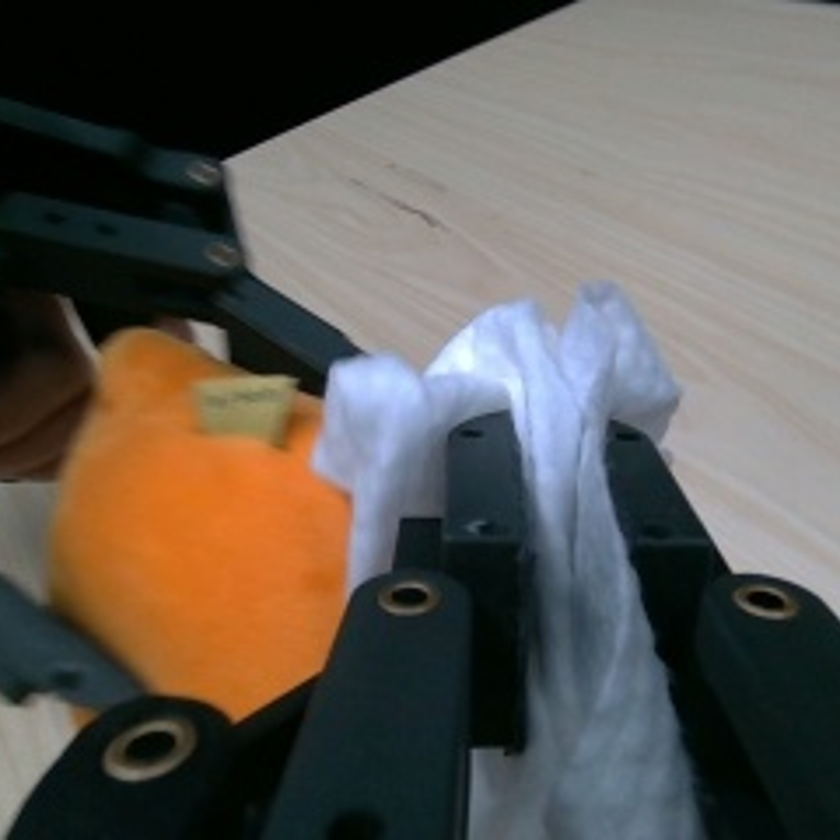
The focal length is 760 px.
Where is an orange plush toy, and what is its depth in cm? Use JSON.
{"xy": [201, 519], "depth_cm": 10.6}
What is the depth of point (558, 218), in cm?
37.1
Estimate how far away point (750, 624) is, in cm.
6.4
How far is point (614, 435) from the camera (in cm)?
10.0
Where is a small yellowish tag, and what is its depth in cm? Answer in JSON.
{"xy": [239, 404], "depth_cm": 11.0}
